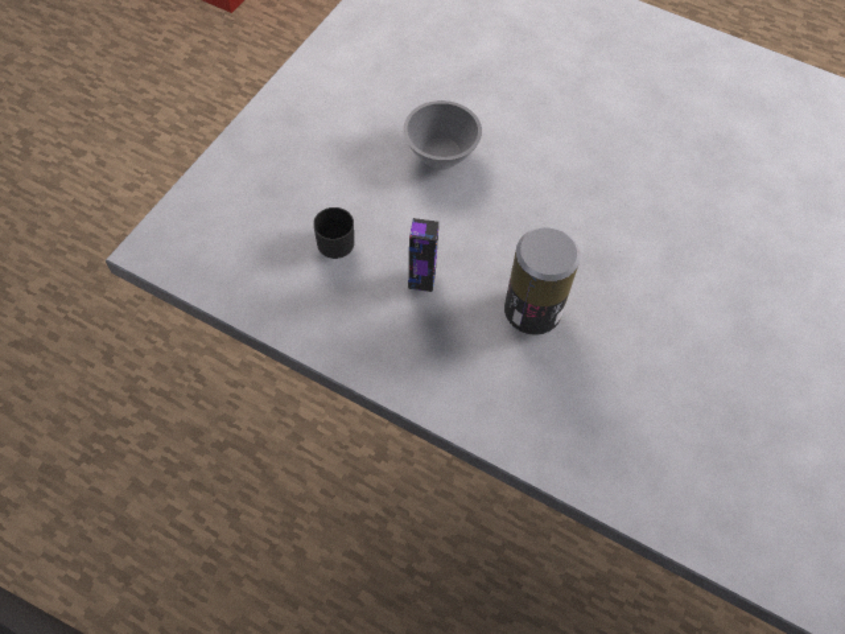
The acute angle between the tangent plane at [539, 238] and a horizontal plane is 1°.
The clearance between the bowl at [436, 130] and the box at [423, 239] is 131 mm.
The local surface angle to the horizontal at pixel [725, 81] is 0°.
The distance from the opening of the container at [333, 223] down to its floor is 36 mm.
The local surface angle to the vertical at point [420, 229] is 90°.
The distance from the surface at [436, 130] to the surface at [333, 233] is 199 mm.
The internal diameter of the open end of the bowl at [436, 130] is 87 mm.
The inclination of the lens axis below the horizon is 60°.
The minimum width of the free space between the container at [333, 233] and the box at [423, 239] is 74 mm.
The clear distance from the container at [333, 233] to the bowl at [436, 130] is 117 mm.
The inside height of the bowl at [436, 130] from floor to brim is 40 mm.
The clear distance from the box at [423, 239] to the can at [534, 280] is 84 mm.
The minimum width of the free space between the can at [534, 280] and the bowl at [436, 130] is 170 mm.
